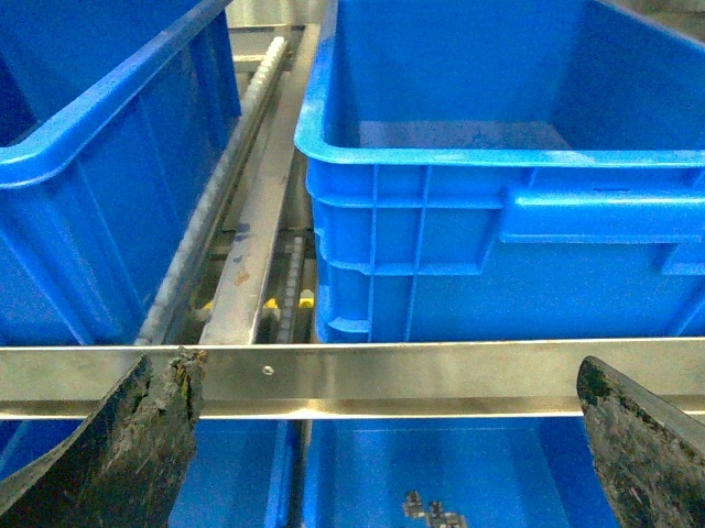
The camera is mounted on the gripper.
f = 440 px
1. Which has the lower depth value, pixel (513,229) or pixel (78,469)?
pixel (78,469)
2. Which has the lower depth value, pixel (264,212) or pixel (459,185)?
pixel (459,185)
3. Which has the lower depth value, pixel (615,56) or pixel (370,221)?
pixel (370,221)
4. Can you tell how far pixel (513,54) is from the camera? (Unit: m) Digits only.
0.559
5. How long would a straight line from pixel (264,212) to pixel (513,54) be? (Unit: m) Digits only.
0.385
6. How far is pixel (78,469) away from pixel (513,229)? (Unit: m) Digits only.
0.215
